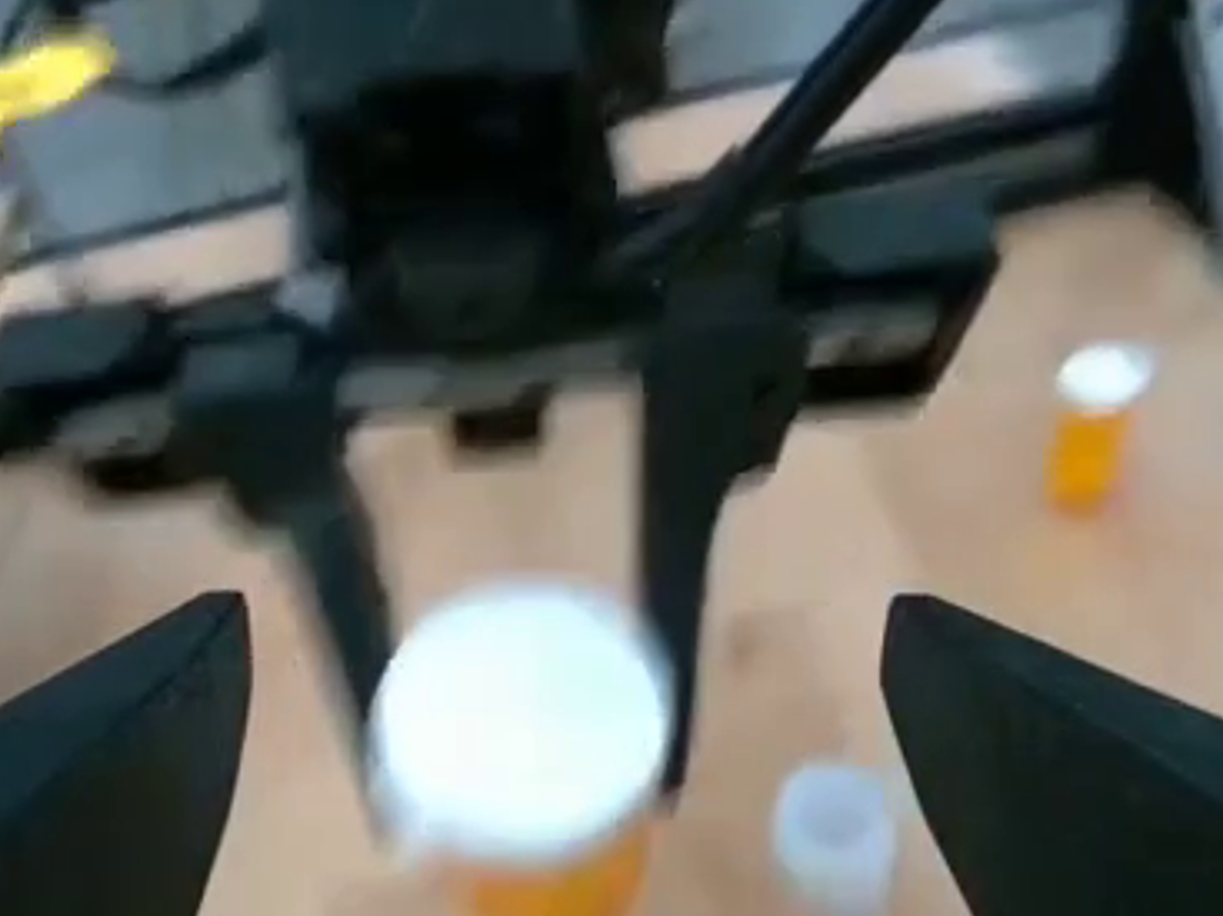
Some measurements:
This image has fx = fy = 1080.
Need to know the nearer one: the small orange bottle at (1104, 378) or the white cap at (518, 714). The closer one is the white cap.
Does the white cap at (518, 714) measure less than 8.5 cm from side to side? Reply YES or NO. YES
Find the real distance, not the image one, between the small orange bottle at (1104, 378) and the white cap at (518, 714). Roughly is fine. That's roughly 31 cm.
